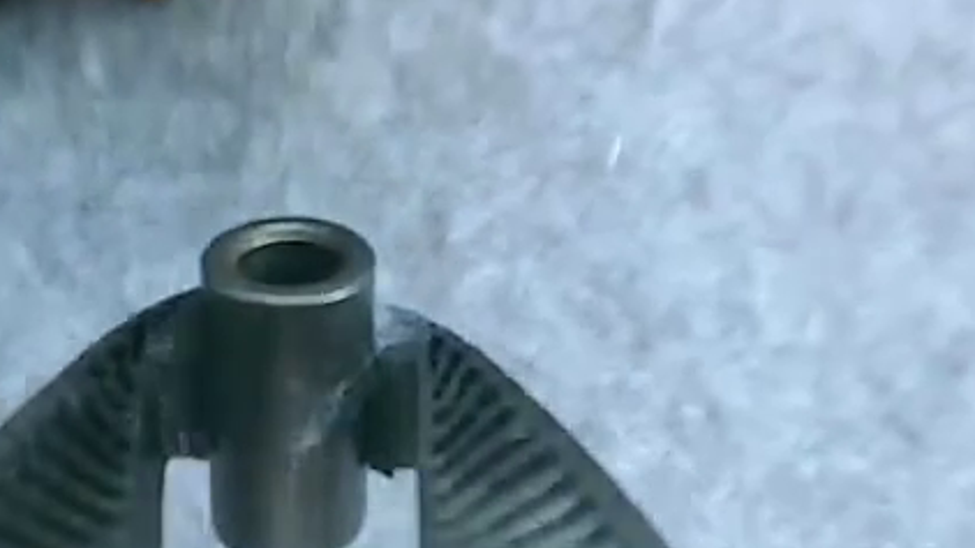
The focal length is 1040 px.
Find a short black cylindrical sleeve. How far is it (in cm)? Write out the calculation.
Pixel: (285, 380)
Edge pixels: (206, 391), (354, 391)
Apparent size = 354 - 206 = 148 px
Actual size ≈ 1.5 cm
Depth = focal length × actual size / apparent size = 1040 × 1.5 / 148 = 10.5 cm
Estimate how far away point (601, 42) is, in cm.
17.0
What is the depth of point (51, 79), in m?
0.177
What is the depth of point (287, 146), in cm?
16.5
